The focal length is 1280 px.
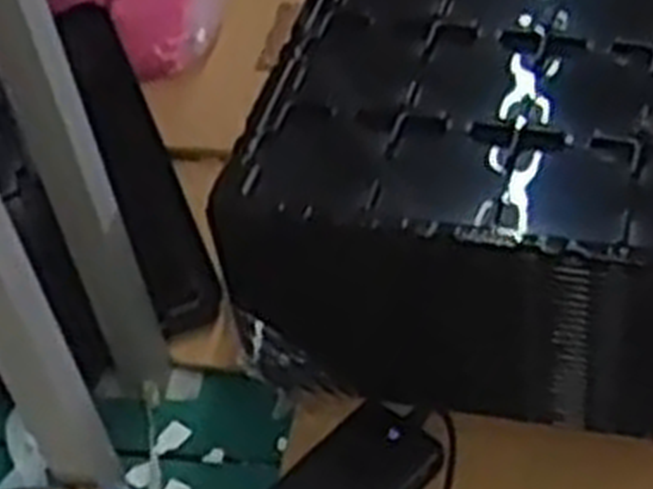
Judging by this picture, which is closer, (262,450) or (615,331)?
(615,331)

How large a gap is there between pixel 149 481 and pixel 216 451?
5.2 centimetres

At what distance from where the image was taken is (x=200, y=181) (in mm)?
1130

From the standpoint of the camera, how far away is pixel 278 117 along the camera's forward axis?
0.901 metres

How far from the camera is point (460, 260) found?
81.5 cm

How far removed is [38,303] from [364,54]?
0.346m

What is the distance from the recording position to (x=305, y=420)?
93.6 centimetres

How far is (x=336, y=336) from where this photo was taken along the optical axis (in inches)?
35.25

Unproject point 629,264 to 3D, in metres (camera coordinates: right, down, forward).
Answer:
(0.187, 0.012, 0.774)

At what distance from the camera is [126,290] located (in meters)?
0.931

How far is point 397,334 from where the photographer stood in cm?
87.9

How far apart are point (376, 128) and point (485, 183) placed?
86 millimetres

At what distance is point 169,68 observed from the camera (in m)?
1.235

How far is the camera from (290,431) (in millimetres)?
933

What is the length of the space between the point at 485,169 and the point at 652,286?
5.97 inches

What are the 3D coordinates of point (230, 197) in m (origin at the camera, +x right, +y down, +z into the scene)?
(-0.062, -0.030, 0.848)

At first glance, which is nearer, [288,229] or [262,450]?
[288,229]

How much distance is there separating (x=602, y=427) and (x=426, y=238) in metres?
0.202

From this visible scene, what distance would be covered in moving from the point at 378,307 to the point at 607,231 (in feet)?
0.546

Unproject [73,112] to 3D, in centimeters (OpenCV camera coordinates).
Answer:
(-15.5, -8.1, 81.4)
